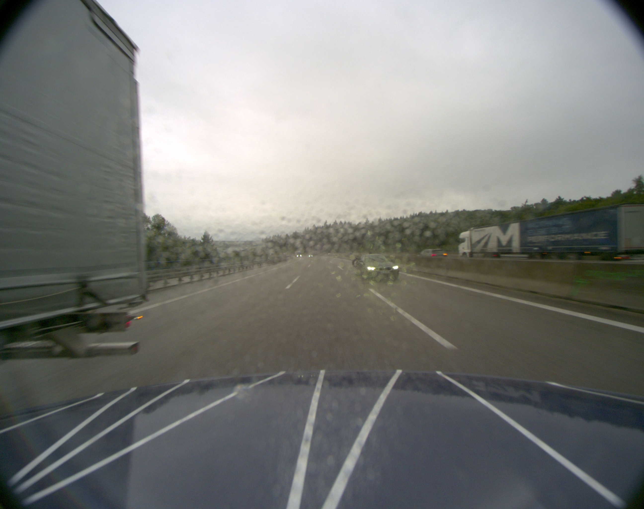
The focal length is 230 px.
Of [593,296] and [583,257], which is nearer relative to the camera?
[593,296]

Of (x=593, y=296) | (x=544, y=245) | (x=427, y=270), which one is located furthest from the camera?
(x=544, y=245)

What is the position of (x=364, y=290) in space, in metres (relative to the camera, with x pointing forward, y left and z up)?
(9.96, -1.82, -1.47)

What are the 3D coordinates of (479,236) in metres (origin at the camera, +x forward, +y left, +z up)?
(26.36, -18.26, 2.41)

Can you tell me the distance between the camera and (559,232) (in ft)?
57.4

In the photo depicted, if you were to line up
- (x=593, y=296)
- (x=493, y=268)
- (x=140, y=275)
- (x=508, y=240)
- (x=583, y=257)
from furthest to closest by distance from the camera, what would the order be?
(x=508, y=240), (x=583, y=257), (x=493, y=268), (x=593, y=296), (x=140, y=275)

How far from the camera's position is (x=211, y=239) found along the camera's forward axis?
79.2 meters

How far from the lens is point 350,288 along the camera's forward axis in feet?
34.7

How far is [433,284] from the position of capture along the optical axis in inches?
436

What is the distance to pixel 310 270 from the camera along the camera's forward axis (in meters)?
22.9

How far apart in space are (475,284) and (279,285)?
9.39 meters

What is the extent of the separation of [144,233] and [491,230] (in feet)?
97.9

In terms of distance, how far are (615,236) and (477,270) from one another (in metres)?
12.6

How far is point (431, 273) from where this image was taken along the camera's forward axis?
1365cm

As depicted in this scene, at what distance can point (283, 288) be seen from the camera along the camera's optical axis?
11.4 m

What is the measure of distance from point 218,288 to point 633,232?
24.1 meters

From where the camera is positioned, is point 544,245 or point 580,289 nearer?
point 580,289

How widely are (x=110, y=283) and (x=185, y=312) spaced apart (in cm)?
540

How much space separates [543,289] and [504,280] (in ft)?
4.85

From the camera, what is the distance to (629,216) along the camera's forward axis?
44.2ft

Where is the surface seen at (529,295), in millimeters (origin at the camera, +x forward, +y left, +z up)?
(7061, -6452, -1204)

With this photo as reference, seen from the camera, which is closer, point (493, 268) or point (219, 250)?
point (493, 268)

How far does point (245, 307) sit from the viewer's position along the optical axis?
748 centimetres
